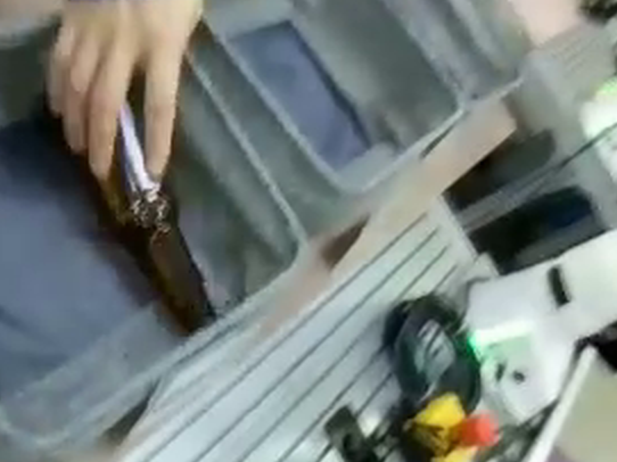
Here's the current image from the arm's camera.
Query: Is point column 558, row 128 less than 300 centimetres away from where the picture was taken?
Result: Yep.
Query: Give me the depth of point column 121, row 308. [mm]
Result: Approximately 535 millimetres.
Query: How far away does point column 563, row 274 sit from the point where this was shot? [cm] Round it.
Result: Approximately 106 centimetres.
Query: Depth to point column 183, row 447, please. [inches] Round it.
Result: Approximately 28 inches.
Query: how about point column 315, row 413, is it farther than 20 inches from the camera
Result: Yep.
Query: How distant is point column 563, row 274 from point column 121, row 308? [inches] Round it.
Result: Approximately 28 inches.
